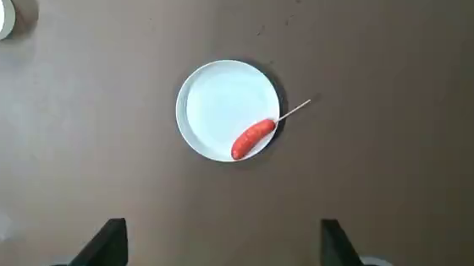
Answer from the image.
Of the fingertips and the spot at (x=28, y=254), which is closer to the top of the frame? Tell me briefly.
The fingertips are nearer the top of the frame than the spot at (x=28, y=254).
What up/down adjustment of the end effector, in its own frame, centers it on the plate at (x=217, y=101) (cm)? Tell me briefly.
1.5 centimetres up relative to the gripper axis.
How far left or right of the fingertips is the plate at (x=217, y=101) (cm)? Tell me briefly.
Looks like 4.0 centimetres left.
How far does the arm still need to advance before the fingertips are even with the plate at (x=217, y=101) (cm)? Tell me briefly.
43.6 centimetres in the pointing direction.
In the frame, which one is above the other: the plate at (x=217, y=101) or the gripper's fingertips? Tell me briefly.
The plate at (x=217, y=101) appears above the gripper's fingertips in the frame.
